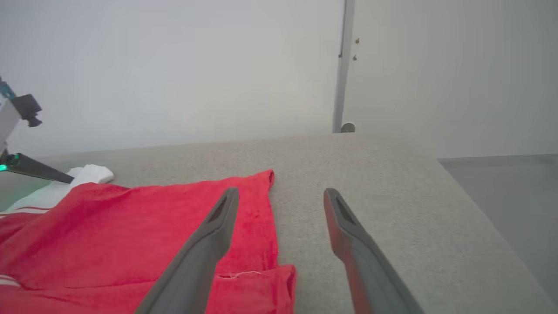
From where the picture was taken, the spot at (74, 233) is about 25 cm away.
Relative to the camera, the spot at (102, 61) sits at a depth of 48 cm.
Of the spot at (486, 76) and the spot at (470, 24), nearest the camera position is the spot at (470, 24).
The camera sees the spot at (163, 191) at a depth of 29 cm.
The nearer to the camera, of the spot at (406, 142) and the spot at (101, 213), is the spot at (101, 213).
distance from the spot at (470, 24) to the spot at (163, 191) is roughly 67 cm
